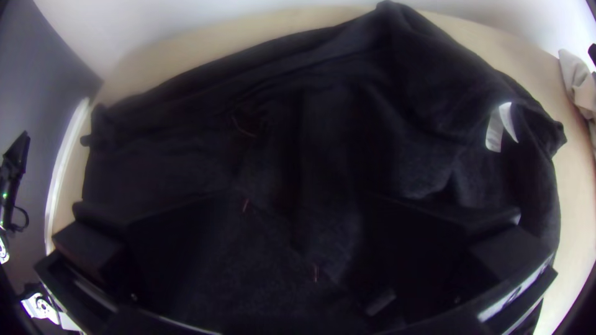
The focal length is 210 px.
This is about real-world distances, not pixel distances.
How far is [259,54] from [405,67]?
123 millimetres

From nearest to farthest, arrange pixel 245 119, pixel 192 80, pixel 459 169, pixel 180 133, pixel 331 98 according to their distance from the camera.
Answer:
pixel 459 169
pixel 331 98
pixel 245 119
pixel 180 133
pixel 192 80

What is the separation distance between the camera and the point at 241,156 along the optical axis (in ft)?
0.50

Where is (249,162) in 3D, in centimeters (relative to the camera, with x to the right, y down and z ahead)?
(-3.5, 1.4, 14.7)

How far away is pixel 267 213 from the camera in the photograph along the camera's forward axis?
0.418 ft

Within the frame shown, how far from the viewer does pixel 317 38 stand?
16.1 cm

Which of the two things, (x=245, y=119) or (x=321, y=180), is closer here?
(x=321, y=180)

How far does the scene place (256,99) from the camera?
168 mm

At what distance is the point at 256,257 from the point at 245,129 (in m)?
0.09

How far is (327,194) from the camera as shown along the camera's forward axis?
118mm

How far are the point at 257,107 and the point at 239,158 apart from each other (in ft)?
0.14

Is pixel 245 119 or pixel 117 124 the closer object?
pixel 245 119

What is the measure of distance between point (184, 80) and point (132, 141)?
108 mm

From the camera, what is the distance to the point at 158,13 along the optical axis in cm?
41.9

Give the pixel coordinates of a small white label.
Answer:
(495, 131)

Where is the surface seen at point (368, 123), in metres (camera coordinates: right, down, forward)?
(0.043, -0.011, 0.127)

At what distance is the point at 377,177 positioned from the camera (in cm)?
11.2

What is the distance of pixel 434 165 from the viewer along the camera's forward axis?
0.10 meters
